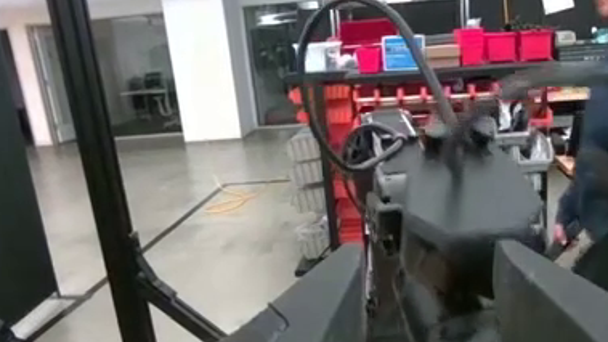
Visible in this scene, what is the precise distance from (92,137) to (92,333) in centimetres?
256.1

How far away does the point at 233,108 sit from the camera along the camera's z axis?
6.339m

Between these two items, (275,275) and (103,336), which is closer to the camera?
(103,336)

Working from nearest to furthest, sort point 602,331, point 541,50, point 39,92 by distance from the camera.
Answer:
point 602,331, point 541,50, point 39,92

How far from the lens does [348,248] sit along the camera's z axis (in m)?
0.100

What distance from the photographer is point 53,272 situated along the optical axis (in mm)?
3518

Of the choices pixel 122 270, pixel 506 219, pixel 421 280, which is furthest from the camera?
pixel 122 270

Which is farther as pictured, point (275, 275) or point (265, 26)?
point (265, 26)

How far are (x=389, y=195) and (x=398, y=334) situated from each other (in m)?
0.419

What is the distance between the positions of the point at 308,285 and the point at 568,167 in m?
2.537

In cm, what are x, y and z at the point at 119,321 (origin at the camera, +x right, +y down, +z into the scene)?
(-26.1, 21.7, 77.9)

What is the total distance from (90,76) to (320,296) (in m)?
0.713

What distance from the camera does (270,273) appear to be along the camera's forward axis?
11.079ft

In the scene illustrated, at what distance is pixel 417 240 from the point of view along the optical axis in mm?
238

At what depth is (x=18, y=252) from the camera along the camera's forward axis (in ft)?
10.540

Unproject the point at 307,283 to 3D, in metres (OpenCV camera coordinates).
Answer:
(0.001, 0.018, 0.083)

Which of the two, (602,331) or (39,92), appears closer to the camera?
(602,331)

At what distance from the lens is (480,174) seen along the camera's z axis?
0.810 ft

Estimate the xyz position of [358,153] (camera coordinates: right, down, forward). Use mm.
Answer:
(56, -18, 516)

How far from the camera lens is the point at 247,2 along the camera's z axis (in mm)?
6198

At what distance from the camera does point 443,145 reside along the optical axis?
0.266m

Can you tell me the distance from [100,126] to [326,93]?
7.987 ft

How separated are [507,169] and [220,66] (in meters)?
6.252
